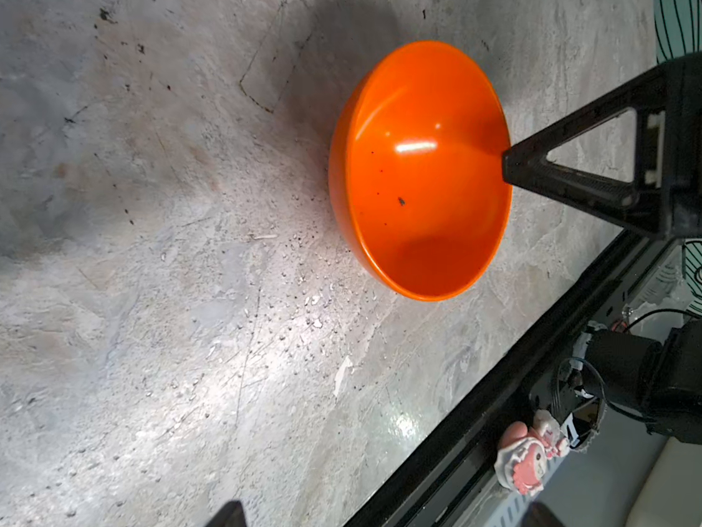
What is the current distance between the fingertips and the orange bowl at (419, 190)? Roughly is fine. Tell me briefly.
Distance from the fingertips to the orange bowl: 18 cm.
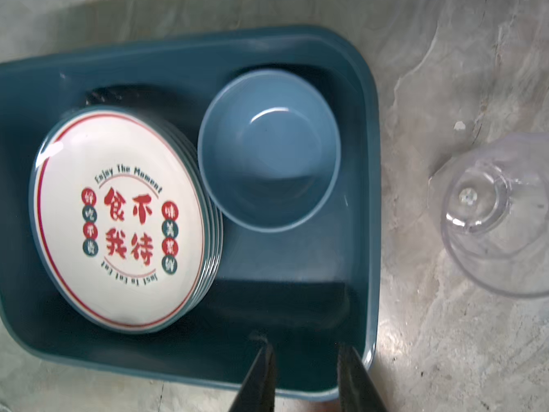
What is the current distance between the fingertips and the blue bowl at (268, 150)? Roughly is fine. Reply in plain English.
Distance from the fingertips to the blue bowl at (268, 150): 19 cm.
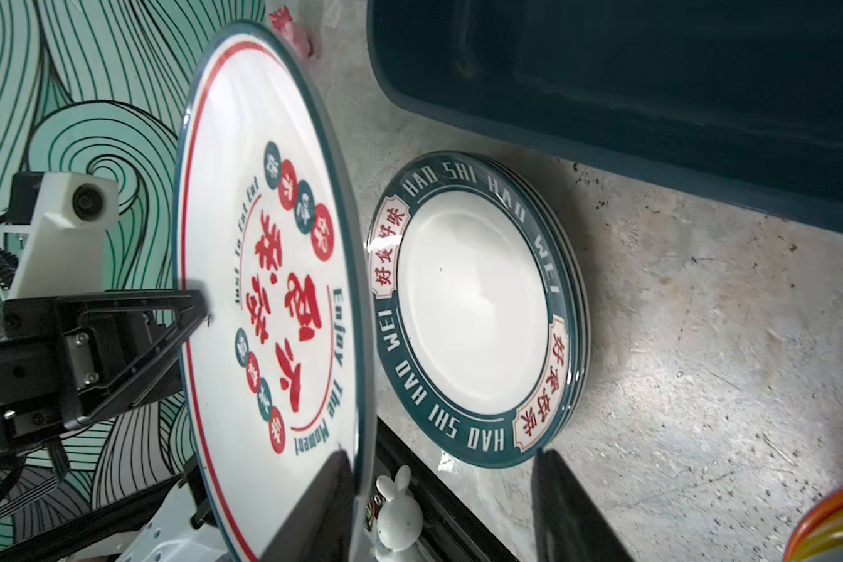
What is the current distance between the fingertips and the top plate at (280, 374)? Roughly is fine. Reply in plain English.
Distance from the fingertips to the top plate at (280, 374): 10 cm.
